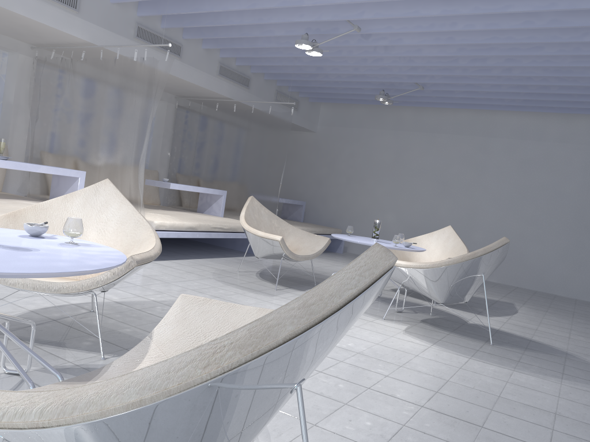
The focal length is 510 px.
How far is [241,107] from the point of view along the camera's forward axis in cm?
758

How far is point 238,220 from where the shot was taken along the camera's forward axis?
643 centimetres

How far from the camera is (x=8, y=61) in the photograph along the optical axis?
549 centimetres

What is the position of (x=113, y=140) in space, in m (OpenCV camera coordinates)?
(-1.71, -0.76, 4.82)

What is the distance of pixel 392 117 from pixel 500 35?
3881mm

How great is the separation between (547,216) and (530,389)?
17.2 ft

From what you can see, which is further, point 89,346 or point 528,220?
point 528,220

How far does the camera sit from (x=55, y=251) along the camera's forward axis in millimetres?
1608

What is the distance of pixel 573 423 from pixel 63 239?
229cm

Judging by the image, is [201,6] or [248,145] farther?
[248,145]

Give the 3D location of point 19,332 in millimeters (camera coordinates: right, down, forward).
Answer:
(-1275, 520, 2369)

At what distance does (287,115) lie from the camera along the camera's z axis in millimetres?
6464

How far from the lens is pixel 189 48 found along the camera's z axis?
20.1ft

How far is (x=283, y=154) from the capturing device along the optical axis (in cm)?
650

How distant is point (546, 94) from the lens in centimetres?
629

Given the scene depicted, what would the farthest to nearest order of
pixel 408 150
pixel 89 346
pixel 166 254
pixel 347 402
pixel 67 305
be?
pixel 408 150
pixel 166 254
pixel 67 305
pixel 89 346
pixel 347 402

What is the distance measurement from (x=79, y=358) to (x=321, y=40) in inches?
171

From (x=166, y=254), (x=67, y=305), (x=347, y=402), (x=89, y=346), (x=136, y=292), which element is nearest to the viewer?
(x=347, y=402)

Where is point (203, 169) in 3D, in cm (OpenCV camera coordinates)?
(-127, -72, 713)

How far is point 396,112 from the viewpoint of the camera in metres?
8.43

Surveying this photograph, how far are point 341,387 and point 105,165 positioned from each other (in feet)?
11.4

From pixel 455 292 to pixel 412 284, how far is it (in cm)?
30

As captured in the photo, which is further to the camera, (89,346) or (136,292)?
(136,292)
